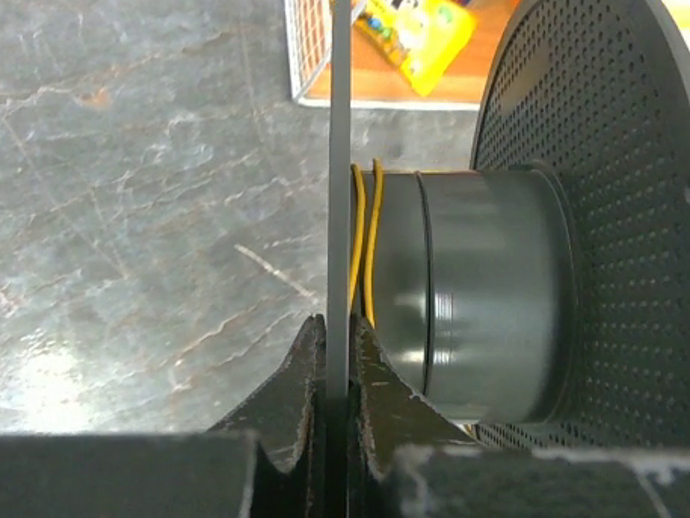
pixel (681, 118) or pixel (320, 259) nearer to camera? pixel (681, 118)
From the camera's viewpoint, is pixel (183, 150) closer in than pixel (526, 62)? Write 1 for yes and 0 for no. 0
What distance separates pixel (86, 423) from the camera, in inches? 14.5
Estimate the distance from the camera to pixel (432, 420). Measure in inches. 3.3
